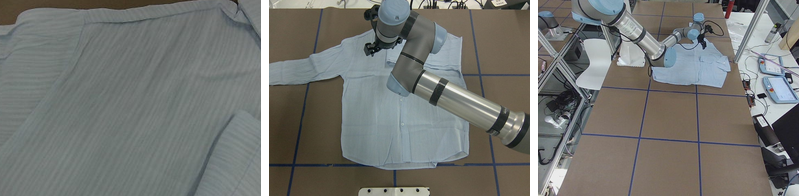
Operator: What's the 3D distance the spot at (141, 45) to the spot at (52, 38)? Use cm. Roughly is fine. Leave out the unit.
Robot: 9
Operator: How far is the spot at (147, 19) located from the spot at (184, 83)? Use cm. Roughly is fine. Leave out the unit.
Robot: 8
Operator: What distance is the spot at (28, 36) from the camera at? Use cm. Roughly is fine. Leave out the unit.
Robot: 32
